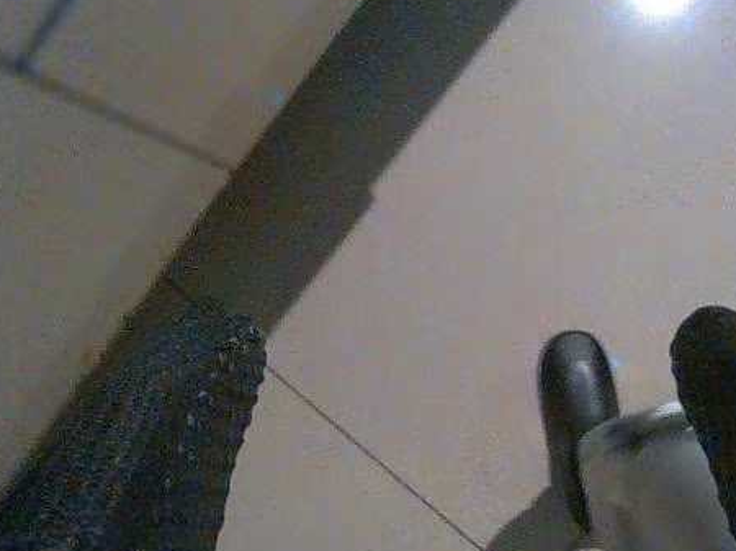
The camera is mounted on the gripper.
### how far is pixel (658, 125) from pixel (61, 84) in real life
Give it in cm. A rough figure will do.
51 centimeters

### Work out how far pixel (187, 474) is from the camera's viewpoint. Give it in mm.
77 millimeters

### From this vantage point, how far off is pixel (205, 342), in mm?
89 millimeters

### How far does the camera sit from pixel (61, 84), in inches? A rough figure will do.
13 inches

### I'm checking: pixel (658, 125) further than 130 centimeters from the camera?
no

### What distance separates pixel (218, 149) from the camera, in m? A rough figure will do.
0.50 meters

